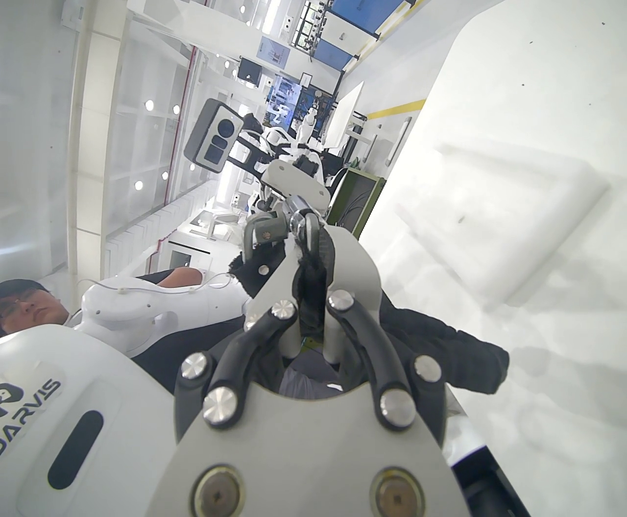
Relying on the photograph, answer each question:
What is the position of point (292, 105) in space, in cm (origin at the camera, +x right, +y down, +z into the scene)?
(-37.9, -272.6, 440.0)

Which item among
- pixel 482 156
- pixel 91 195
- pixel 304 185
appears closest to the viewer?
pixel 304 185

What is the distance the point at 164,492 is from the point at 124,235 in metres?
6.089

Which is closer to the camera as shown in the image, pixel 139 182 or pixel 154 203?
pixel 139 182

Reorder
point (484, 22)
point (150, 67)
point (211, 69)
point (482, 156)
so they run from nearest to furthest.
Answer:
point (482, 156) < point (484, 22) < point (150, 67) < point (211, 69)

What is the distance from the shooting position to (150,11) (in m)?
3.152

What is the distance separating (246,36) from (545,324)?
5984 mm

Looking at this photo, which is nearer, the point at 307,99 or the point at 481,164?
the point at 481,164

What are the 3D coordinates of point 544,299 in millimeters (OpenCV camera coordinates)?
(241, 53, 231)

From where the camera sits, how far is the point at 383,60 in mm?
3569

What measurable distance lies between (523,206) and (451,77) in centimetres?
39.2

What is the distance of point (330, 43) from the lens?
4637mm

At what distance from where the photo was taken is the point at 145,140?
4654 mm

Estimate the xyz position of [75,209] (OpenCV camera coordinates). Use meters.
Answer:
(-3.905, -0.657, 3.610)

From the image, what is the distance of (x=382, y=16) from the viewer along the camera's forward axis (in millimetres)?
3572

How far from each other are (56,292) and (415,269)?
5.905 m

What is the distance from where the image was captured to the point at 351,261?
9.5cm

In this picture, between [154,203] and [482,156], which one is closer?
[482,156]

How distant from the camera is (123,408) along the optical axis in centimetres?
23.7

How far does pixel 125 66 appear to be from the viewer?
11.639 ft

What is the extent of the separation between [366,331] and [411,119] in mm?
2599

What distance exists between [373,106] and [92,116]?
414.4 centimetres

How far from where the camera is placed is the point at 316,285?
0.112 meters
